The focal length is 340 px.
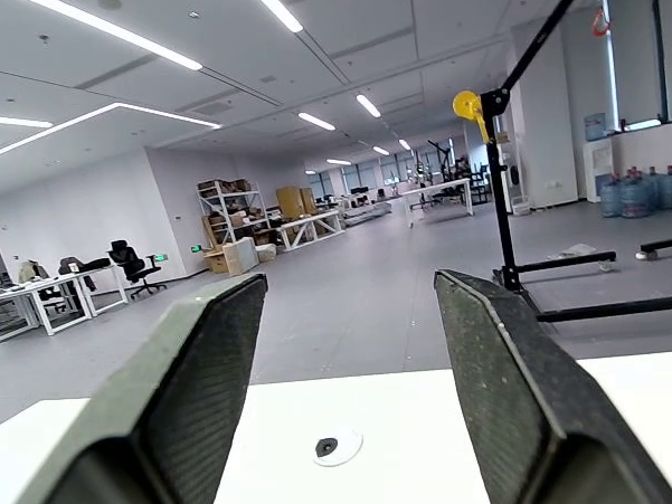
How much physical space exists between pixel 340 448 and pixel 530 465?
363mm

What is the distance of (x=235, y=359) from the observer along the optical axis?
0.261ft

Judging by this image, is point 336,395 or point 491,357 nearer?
point 491,357

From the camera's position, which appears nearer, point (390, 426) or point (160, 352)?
point (160, 352)

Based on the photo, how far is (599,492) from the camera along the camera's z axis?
4.4cm

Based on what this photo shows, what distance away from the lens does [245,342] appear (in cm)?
8.6

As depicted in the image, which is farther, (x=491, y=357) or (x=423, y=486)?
(x=423, y=486)

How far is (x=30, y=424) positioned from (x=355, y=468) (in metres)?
0.646

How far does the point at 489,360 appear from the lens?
66mm

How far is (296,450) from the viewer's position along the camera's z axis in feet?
1.242

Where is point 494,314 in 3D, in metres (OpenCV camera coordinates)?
(0.032, 0.012, 0.067)

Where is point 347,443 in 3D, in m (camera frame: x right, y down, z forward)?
(0.012, 0.213, 0.370)

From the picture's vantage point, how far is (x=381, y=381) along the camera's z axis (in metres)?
0.471

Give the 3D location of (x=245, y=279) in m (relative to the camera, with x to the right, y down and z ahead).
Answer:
(-0.024, 0.007, 0.089)

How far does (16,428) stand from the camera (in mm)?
608

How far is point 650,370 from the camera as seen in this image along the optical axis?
35.6 cm

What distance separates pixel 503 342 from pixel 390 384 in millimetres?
431

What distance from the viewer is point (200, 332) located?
0.065 meters

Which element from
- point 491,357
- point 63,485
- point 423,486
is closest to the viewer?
point 63,485

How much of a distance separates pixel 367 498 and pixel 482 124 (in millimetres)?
2094

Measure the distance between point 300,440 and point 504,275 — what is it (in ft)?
7.053

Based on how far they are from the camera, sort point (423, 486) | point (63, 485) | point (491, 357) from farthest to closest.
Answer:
point (423, 486)
point (491, 357)
point (63, 485)

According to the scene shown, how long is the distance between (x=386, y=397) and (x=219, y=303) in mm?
413
